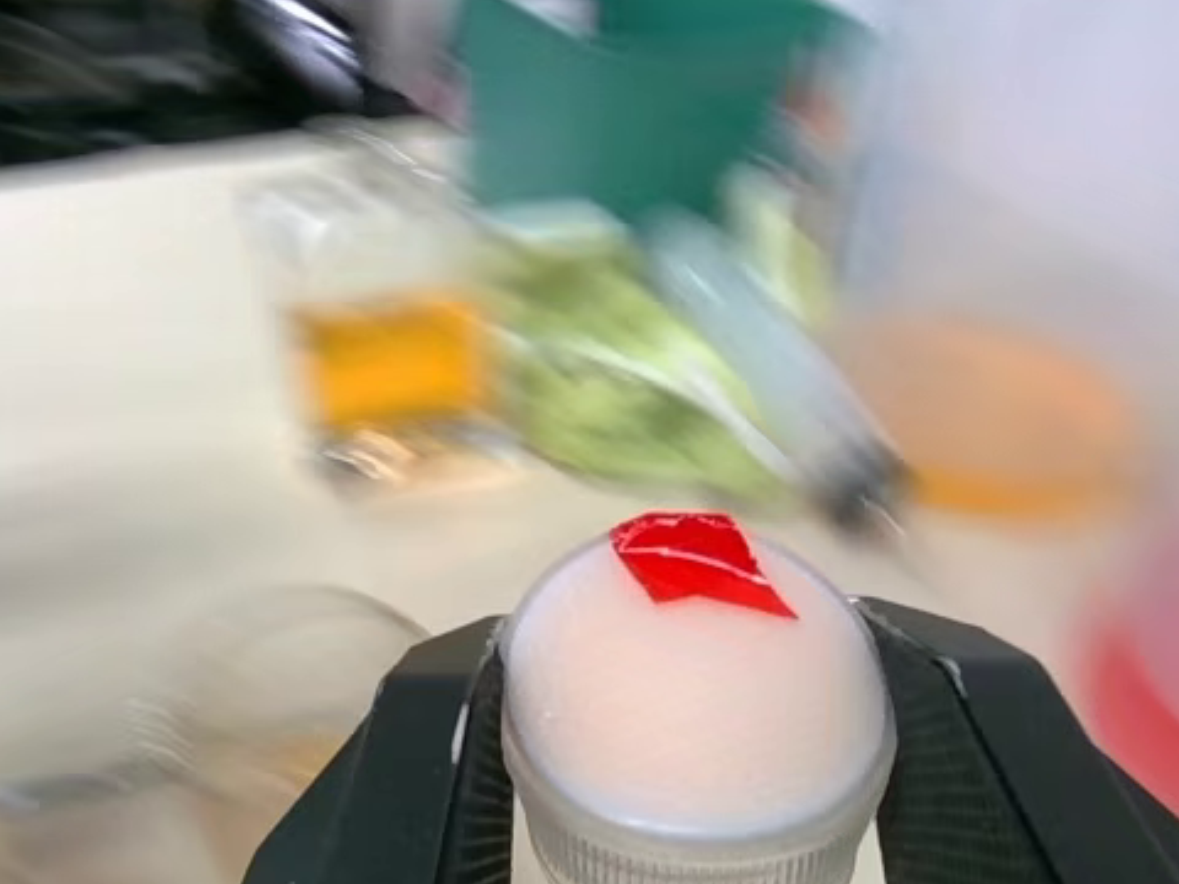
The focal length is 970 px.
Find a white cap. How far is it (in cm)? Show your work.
Location: (698, 735)
Edge pixels: (504, 739), (894, 729)
Size in pixels = √((894 − 504)² + (739 − 729)²) = 390 px
Actual size ≈ 3.2 cm
Distance from the camera = focal length × actual size ÷ size in pixels = 970 × 3.2 ÷ 390 = 8.0 cm
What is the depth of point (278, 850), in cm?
6.3
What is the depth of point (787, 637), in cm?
8.3
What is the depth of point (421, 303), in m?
0.403
